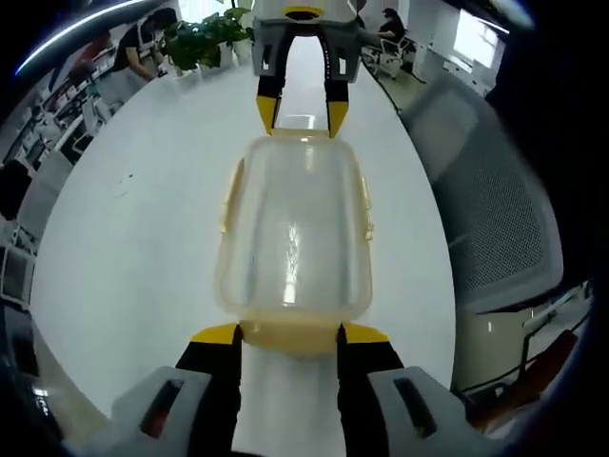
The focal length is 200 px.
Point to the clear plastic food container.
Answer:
(292, 232)

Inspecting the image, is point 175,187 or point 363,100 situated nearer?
point 175,187

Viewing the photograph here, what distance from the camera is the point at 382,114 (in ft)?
1.219

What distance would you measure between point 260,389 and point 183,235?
222 mm

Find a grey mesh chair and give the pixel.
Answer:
[495, 201]

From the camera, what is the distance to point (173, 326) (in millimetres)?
196

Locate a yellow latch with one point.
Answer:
(228, 195)

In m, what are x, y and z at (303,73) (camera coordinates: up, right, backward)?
(0.481, 0.015, -0.483)

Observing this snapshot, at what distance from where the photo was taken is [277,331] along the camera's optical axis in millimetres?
112

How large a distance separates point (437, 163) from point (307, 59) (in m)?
0.622

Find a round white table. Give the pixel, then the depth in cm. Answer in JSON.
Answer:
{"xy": [133, 238], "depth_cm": 25.2}

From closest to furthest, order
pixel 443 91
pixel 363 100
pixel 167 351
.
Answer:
pixel 167 351
pixel 443 91
pixel 363 100

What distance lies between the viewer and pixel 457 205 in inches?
10.65

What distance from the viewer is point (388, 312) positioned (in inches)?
7.88

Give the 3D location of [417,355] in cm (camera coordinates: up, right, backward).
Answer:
(-14.8, 14.1, -17.2)

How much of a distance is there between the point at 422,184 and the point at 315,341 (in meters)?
0.296

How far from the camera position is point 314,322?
11.5cm

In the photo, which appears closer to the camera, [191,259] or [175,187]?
[191,259]

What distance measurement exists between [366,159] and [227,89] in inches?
17.83

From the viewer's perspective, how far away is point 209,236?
249mm

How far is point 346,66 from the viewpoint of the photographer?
139 mm
